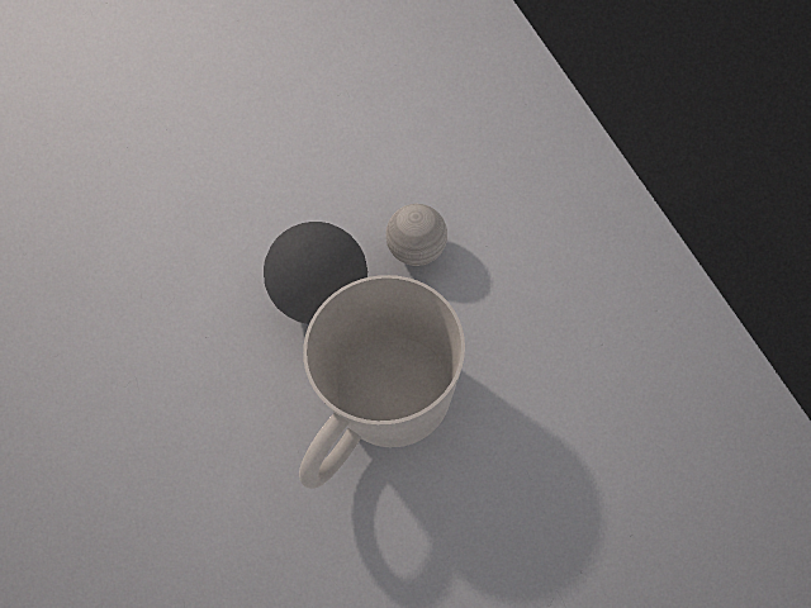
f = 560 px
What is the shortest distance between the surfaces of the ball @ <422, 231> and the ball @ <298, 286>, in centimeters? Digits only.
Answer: 2
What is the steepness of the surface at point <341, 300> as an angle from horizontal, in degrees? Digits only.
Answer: 85
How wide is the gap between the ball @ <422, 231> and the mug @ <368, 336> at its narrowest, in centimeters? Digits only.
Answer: 4
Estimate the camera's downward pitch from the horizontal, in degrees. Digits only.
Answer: 62
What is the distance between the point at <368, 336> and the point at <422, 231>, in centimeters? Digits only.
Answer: 8
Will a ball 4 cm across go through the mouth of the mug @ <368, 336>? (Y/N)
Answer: Y
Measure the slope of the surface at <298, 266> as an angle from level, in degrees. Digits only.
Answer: 24
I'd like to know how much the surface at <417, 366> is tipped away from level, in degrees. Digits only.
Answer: 0
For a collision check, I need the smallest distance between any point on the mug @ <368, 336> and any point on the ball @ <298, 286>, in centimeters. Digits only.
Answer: 1
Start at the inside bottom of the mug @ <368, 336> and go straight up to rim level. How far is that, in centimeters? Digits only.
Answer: 7
